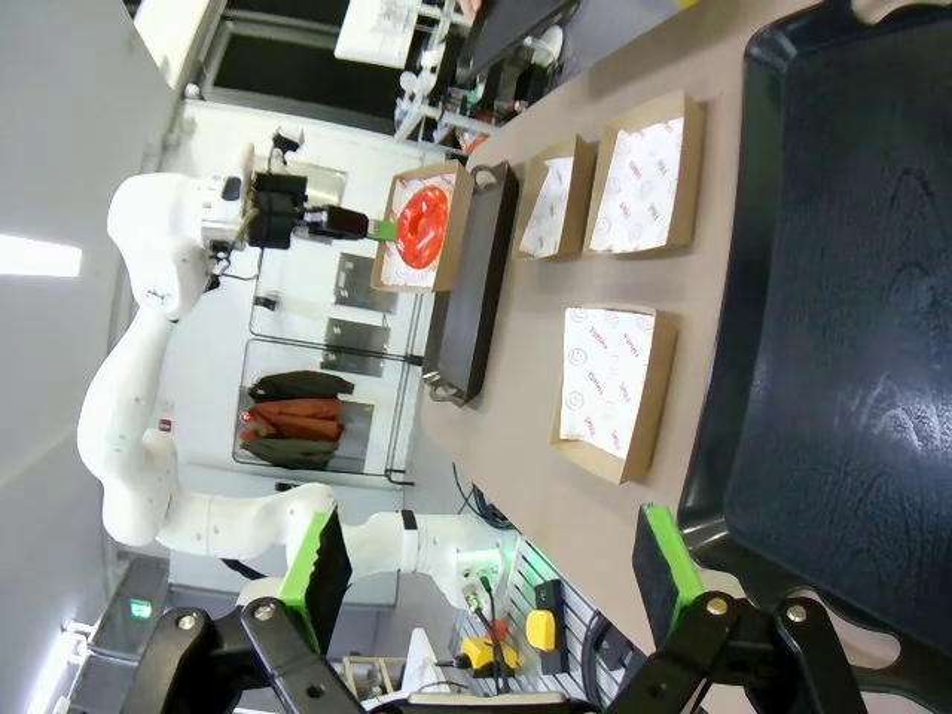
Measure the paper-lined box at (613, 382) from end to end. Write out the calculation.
Physical span ~ 15.3 cm
Edge pixels: (602, 478), (623, 307)
Span in the image = sqrt((623 - 602)**2 + (478 - 307)**2) = 172 px
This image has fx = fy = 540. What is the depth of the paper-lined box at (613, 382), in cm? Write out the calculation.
Depth = focal length * physical span / span in the image = 540 * 15.3 / 172 = 48.0 cm
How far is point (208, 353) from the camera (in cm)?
387.1
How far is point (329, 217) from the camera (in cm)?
56.7
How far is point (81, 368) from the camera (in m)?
2.833
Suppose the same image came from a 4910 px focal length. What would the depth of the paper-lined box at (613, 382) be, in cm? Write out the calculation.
Depth = focal length * physical span / span in the image = 4910 * 15.3 / 172 = 436.8 cm
